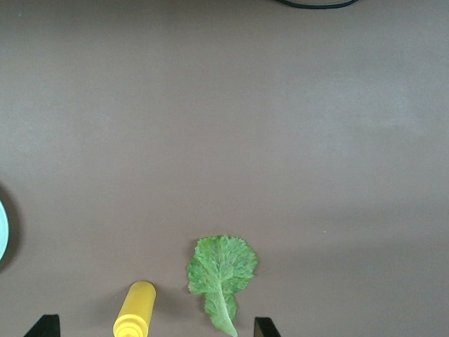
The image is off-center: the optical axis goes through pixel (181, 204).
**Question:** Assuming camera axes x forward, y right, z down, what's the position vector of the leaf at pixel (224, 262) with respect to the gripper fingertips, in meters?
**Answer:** 0.388, 0.082, 0.037

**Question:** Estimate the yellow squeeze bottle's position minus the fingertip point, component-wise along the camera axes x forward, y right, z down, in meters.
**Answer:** 0.268, -0.055, 0.101

